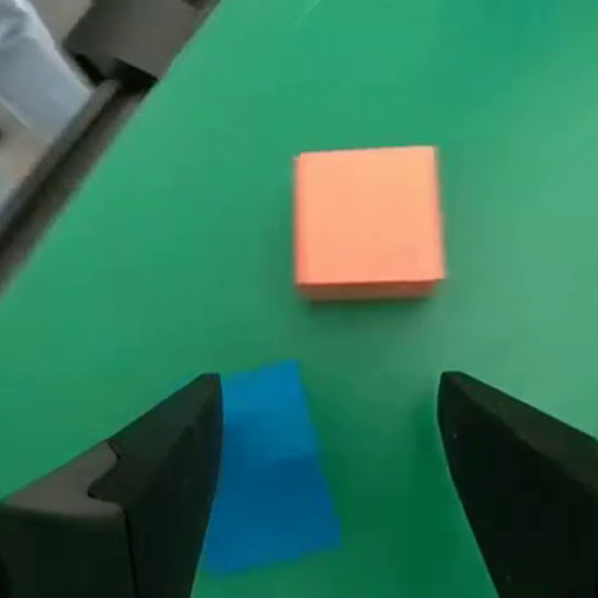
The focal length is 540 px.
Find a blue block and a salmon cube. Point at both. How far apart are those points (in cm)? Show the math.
Blue block: at (273, 469), depth ≈ 11.5 cm
Salmon cube: at (369, 220), depth ≈ 11.9 cm
Difference in the image plane ≈ 5.8 cm
Depth difference = 11.9 - 11.5 = 0.4 cm
Distance = sqrt(difference in the image plane^2 + depth difference^2) = sqrt(5.8^2 + 0.4^2) = 5.8 cm
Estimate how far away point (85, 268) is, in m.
0.145
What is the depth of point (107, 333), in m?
0.139
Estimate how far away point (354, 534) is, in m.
0.116
